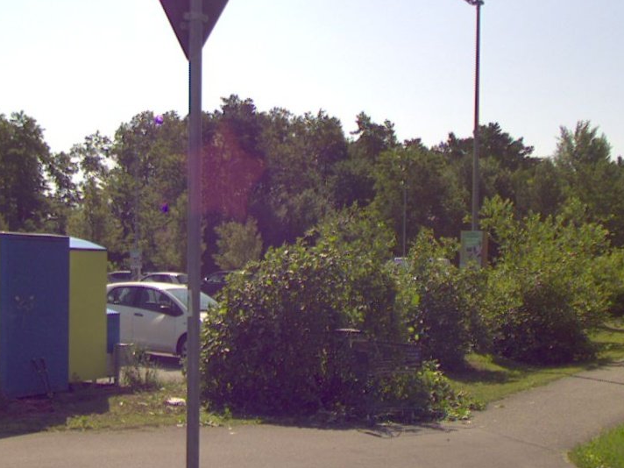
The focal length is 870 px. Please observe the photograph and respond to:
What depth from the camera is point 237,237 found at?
2117 inches

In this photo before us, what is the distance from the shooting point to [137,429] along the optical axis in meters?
9.42

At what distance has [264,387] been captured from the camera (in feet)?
38.2

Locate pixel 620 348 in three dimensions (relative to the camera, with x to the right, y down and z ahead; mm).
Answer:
(7729, 2851, 23755)

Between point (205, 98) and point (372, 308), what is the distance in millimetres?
9012

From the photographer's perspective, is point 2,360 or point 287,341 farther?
point 287,341

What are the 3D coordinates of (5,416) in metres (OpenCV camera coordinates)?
(-3.57, 2.05, 9.68)

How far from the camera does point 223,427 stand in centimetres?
976

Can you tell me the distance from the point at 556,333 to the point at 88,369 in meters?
12.4

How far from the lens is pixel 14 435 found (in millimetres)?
8697

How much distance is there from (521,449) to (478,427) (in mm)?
1482

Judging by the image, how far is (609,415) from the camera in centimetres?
1169

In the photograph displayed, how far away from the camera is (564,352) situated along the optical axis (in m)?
21.5

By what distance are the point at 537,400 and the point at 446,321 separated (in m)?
4.71

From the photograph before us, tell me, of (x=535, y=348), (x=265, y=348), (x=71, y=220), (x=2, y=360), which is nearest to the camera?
(x=2, y=360)

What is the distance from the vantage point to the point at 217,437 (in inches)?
356

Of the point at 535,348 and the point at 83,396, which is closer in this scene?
the point at 83,396

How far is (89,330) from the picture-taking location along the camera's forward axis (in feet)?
39.8

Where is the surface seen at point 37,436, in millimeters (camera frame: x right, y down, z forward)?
(-2846, 2013, 8617)

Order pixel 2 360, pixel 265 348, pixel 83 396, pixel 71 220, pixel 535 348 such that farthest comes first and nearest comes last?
pixel 71 220 > pixel 535 348 > pixel 265 348 > pixel 83 396 > pixel 2 360

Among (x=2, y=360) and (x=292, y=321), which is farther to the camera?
(x=292, y=321)

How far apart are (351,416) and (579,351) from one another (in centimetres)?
1201

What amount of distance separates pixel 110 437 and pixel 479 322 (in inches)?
430
